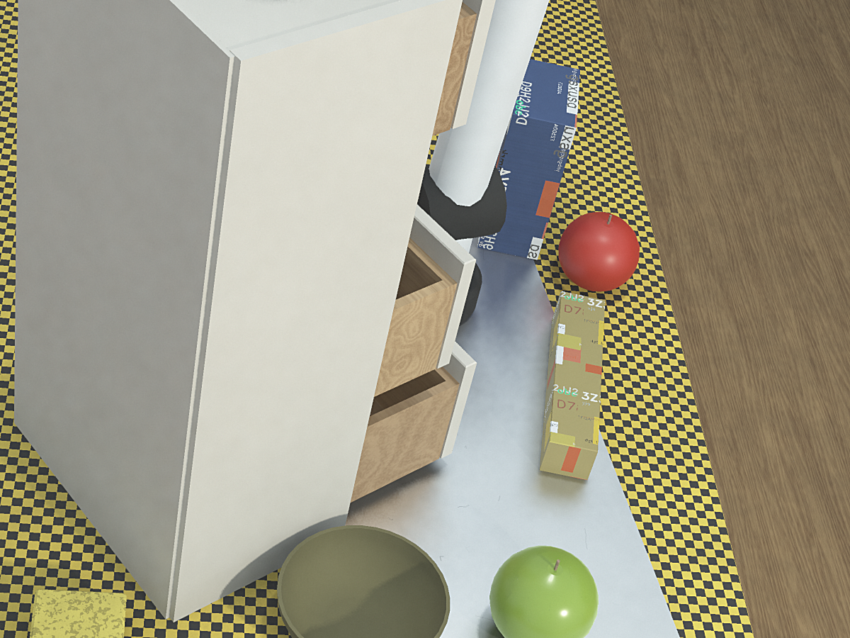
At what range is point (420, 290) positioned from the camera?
122.9 cm

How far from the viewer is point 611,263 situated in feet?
5.158

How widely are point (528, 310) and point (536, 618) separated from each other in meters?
0.413

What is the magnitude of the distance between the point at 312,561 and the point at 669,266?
5.860ft

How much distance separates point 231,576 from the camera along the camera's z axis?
1267 millimetres

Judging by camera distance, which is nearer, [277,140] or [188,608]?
[277,140]

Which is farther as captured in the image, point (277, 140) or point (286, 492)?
point (286, 492)

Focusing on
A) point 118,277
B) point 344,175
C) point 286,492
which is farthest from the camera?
point 286,492

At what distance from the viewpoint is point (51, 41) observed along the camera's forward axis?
1072mm

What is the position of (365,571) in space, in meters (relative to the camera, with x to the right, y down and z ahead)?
(-0.047, 0.199, 1.307)

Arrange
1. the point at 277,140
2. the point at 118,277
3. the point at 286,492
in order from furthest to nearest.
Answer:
the point at 286,492, the point at 118,277, the point at 277,140

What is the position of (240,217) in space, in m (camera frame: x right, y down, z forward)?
(-0.111, -0.061, 0.992)

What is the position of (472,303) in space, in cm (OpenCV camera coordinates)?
(4.4, -1.5, 154.0)

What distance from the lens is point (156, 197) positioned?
1030 mm

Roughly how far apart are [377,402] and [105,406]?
0.303 metres

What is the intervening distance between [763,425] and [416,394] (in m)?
1.449

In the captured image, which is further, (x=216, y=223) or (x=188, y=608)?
(x=188, y=608)

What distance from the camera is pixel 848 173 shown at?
3.285 meters

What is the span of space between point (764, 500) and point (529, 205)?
116.0 centimetres

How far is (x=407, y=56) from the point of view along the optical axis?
0.997 meters

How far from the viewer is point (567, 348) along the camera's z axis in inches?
58.90

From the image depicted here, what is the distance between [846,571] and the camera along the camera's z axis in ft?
8.260

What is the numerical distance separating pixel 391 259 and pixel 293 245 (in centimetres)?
10.3
